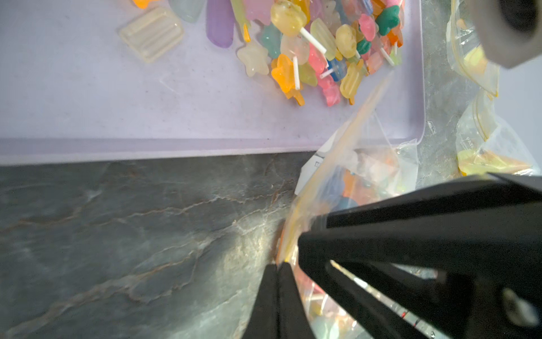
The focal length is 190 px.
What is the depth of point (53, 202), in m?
0.076
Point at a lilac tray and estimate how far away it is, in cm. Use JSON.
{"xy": [91, 105], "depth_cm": 8.0}
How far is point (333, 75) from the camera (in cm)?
15.5
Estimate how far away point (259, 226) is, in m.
0.127
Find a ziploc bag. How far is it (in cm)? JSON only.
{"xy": [482, 131], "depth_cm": 30.2}
